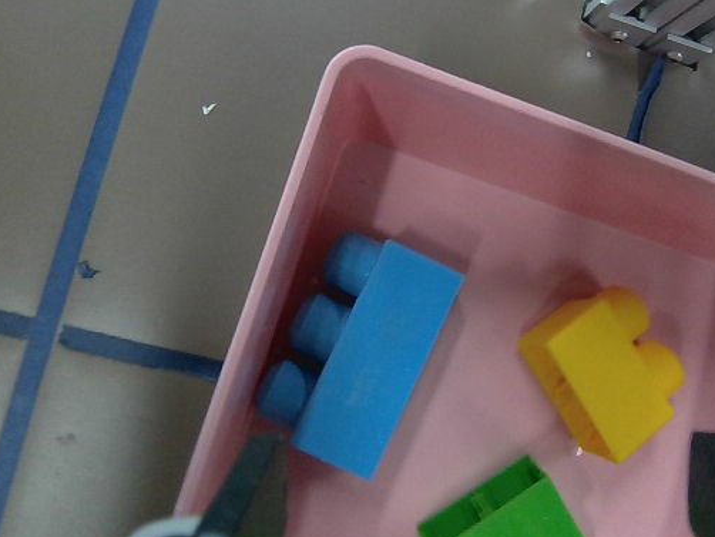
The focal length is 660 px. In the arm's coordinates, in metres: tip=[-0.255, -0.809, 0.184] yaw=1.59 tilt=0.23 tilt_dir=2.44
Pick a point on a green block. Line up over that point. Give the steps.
Green block: pixel (517, 509)
Going straight down, the gripper lands at: (423, 354)
Error right in the picture ≈ 0.047 m
Error up in the picture ≈ -0.076 m
Picture right, in the arm's axes = (cos(yaw), sin(yaw)) = (cos(1.59), sin(1.59)) = (-0.019, 1.000)
Picture up, in the arm's axes = (-sin(yaw), cos(yaw)) = (-1.000, -0.019)
Move = error right × picture right + error up × picture up = 0.047 × (-0.019, 1.000) + (-0.076) × (-1.000, -0.019) = (0.075, 0.048) m
Target = tip + move = (-0.255, -0.809) + (0.075, 0.048) = (-0.180, -0.761) m
Length of the move = √(0.075² + 0.048²) = 0.089 m
Already lined up (within 0.02 m)? 0.089 ≥ 0.02, so no
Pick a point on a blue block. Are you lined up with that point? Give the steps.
Blue block: pixel (385, 339)
Going straight down, the gripper lands at: (423, 354)
Error right in the picture ≈ -0.017 m
Error up in the picture ≈ 0.007 m
Picture right, in the arm's axes = (cos(yaw), sin(yaw)) = (cos(1.59), sin(1.59)) = (-0.019, 1.000)
Picture up, in the arm's axes = (-sin(yaw), cos(yaw)) = (-1.000, -0.019)
Move = error right × picture right + error up × picture up = -0.017 × (-0.019, 1.000) + 0.007 × (-1.000, -0.019) = (-0.007, -0.017) m
Target = tip + move = (-0.255, -0.809) + (-0.007, -0.017) = (-0.262, -0.826) m
Length of the move = √((-0.007)² + (-0.017)²) = 0.018 m
Lined up (within 0.02 m)? 0.018 < 0.02, so yes
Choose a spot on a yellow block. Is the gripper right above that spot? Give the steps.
Yellow block: pixel (610, 385)
Going straight down, the gripper lands at: (423, 354)
Error right in the picture ≈ 0.088 m
Error up in the picture ≈ -0.017 m
Picture right, in the arm's axes = (cos(yaw), sin(yaw)) = (cos(1.59), sin(1.59)) = (-0.019, 1.000)
Picture up, in the arm's axes = (-sin(yaw), cos(yaw)) = (-1.000, -0.019)
Move = error right × picture right + error up × picture up = 0.088 × (-0.019, 1.000) + (-0.017) × (-1.000, -0.019) = (0.015, 0.088) m
Target = tip + move = (-0.255, -0.809) + (0.015, 0.088) = (-0.240, -0.721) m
Length of the move = √(0.015² + 0.088²) = 0.089 m
Lined up (within 0.02 m)? 0.089 ≥ 0.02, so no
